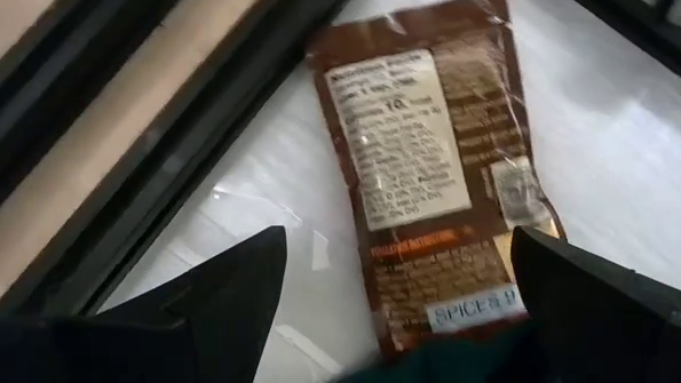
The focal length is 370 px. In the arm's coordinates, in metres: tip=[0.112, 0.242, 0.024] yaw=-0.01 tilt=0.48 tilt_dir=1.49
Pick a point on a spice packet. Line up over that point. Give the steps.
Spice packet: at (429, 177)
Going straight down, the gripper lands at: (395, 243)
Error right in the picture ≈ 0.013 m
Error up in the picture ≈ 0.024 m
Picture right, in the arm's axes = (cos(yaw), sin(yaw)) = (cos(-0.01), sin(-0.01)) = (1.000, -0.010)
Picture up, in the arm's axes = (-sin(yaw), cos(yaw)) = (0.010, 1.000)
Move = error right × picture right + error up × picture up = 0.013 × (1.000, -0.010) + 0.024 × (0.010, 1.000) = (0.013, 0.024) m
New position = tip + move = (0.112, 0.242) + (0.013, 0.024) = (0.125, 0.266) m
Length of the move = √(0.013² + 0.024²) = 0.027 m
Lined up to begin with (within 0.02 m)? 0.027 ≥ 0.02, so no
